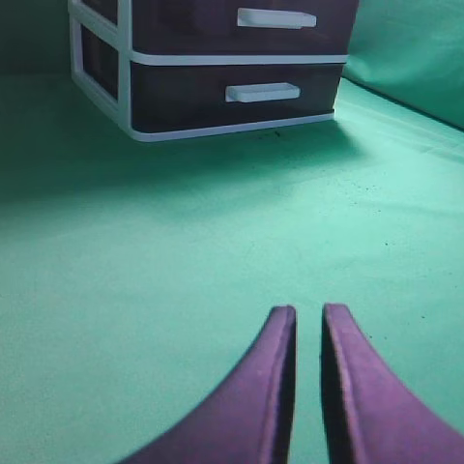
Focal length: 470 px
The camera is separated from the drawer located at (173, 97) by 57.7 centimetres.
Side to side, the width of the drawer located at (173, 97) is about 7.7 centimetres.
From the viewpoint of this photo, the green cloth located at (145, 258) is 39.6 centimetres away.
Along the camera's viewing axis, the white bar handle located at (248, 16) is 56.8 centimetres out.
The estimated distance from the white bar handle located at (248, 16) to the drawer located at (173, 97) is 13.1 centimetres.
